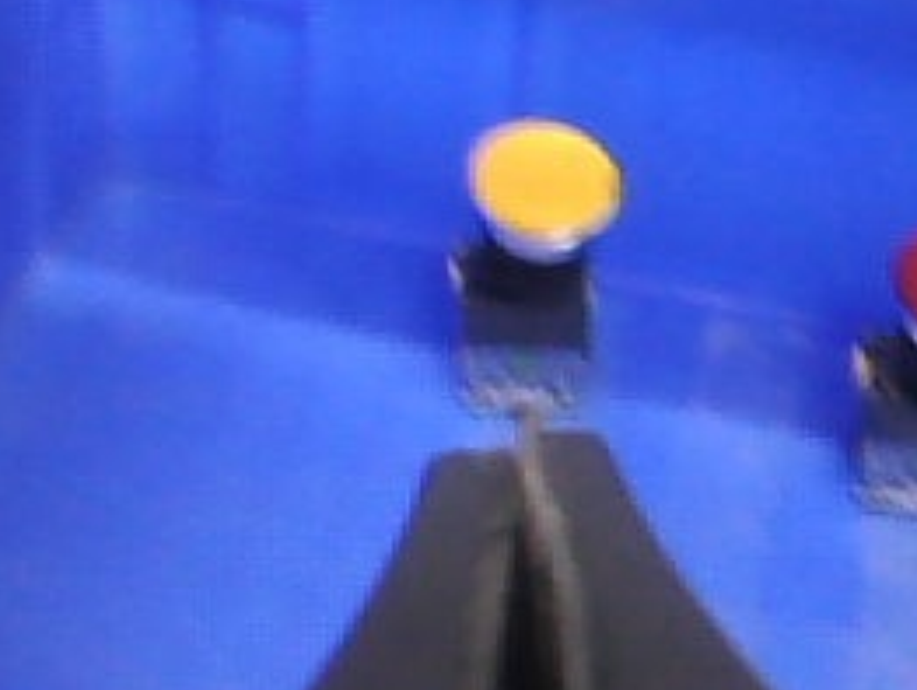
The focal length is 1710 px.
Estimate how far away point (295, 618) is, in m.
0.41
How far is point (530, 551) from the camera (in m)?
0.10
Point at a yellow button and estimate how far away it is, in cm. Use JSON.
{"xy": [540, 176], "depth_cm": 41.7}
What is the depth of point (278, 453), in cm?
43.9
